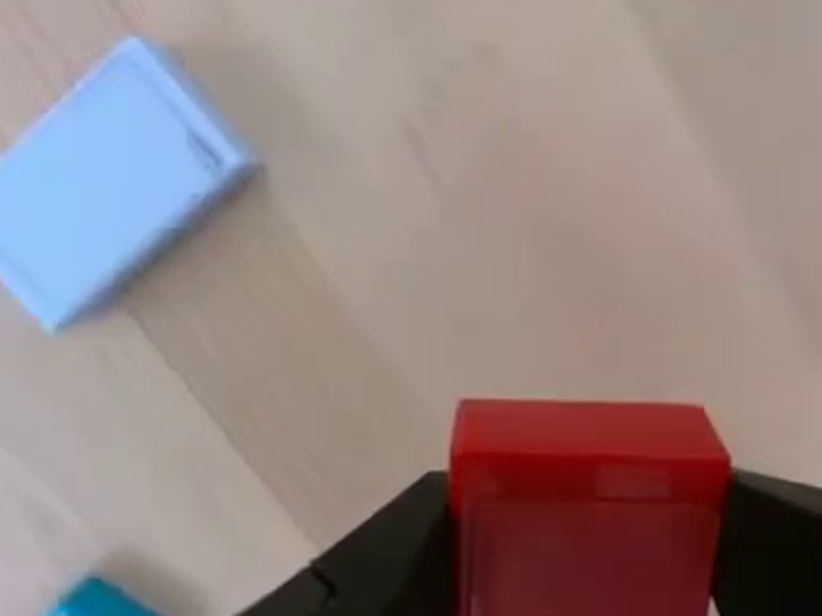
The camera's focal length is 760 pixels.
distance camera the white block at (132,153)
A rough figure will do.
It's about 16 cm away.
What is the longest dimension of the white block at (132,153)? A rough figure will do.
It comes to about 6 cm.
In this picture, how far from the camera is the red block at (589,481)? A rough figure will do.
9 cm from the camera.
